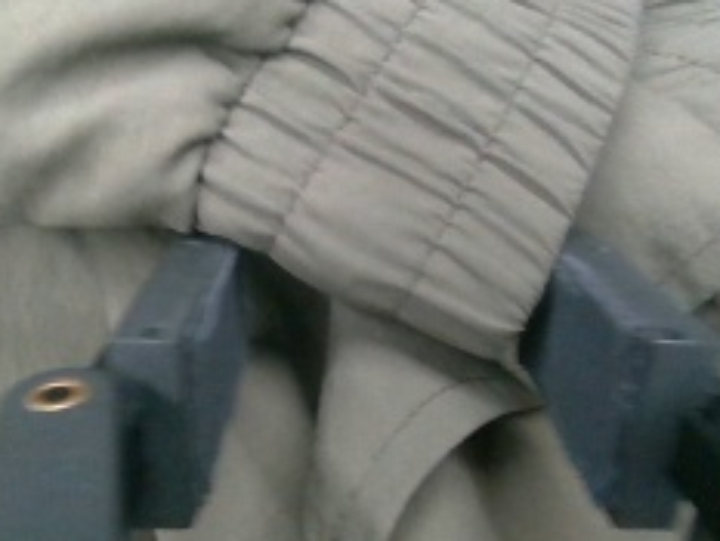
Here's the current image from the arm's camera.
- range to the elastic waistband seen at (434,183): 9.4 cm.
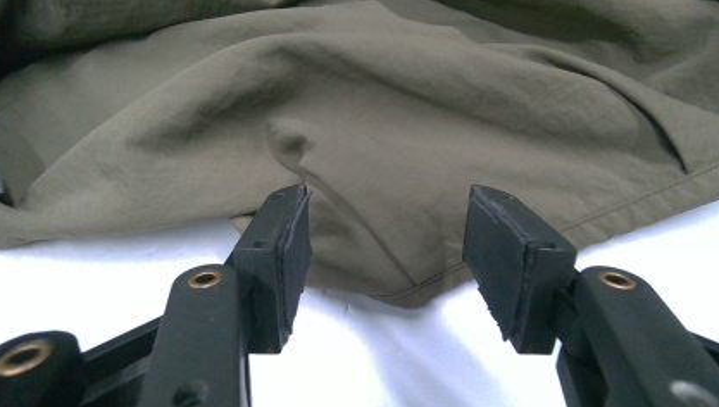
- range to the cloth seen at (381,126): 14.0 cm.
